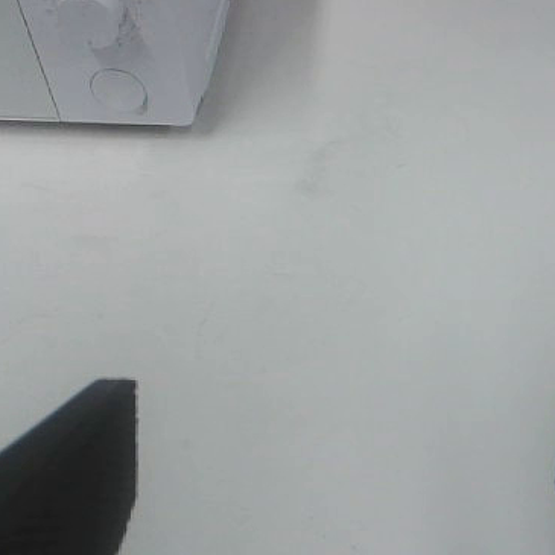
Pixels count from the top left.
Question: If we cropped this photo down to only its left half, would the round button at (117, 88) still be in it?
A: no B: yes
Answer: B

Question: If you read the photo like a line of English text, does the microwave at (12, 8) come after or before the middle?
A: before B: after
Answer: A

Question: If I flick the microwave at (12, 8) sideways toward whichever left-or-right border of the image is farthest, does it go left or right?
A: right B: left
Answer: A

